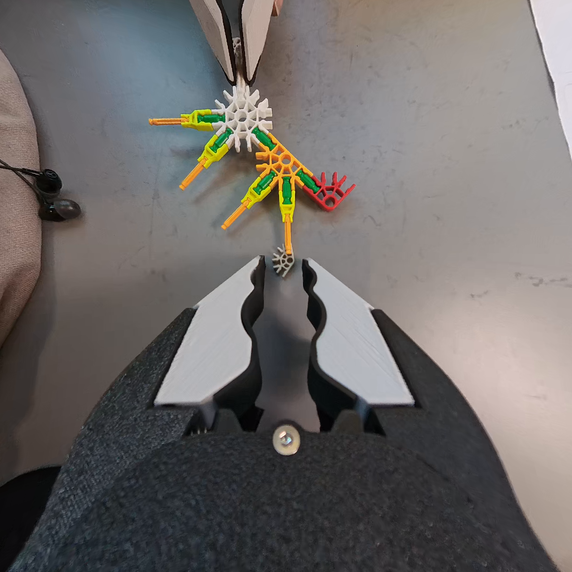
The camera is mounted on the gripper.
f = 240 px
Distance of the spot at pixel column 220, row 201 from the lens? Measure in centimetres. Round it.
16

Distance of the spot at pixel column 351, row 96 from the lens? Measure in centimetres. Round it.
17

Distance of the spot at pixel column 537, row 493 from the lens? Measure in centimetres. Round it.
14

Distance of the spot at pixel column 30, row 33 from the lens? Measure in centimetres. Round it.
18

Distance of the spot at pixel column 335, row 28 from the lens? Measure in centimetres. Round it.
17

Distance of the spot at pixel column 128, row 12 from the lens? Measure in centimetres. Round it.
18

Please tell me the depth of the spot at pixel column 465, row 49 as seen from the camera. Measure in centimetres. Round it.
17

